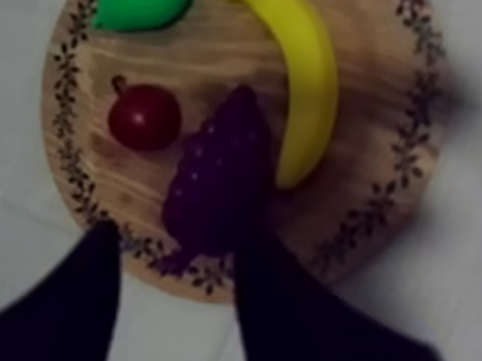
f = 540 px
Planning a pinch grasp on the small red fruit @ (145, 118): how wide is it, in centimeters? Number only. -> 4.9
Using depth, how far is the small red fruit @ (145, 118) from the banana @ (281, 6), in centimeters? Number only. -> 11.7
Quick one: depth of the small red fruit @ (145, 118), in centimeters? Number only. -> 36.1
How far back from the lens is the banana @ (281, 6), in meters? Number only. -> 0.345
